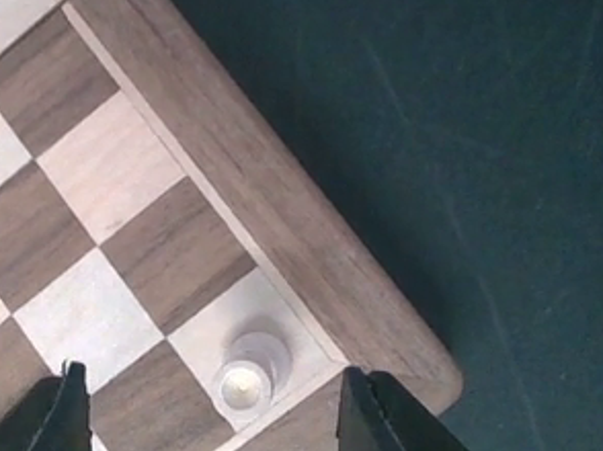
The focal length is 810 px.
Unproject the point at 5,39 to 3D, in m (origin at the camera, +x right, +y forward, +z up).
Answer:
(-0.081, 0.209, 0.051)

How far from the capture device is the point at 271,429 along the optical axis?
0.684 ft

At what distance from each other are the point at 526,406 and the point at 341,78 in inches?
3.99

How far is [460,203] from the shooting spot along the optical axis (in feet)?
0.752

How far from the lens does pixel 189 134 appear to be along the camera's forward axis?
207 mm

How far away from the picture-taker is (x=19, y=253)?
0.691 ft

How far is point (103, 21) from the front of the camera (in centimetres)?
20.8

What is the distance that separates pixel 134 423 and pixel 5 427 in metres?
0.139

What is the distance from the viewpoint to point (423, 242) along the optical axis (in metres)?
0.230

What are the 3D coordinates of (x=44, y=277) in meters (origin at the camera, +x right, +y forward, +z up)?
(-0.069, 0.210, -0.014)

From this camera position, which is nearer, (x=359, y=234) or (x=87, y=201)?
(x=87, y=201)

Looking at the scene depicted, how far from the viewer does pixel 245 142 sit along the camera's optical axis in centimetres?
20.7

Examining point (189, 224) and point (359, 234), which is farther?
point (359, 234)

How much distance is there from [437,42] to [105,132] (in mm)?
96

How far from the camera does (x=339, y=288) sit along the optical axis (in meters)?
0.207

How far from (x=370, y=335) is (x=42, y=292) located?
0.086m

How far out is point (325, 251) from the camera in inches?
8.13

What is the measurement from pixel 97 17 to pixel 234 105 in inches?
1.77

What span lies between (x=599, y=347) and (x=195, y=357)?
10.7 cm

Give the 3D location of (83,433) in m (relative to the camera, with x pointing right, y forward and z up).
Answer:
(-0.025, 0.093, -0.024)

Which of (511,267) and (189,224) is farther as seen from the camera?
(511,267)
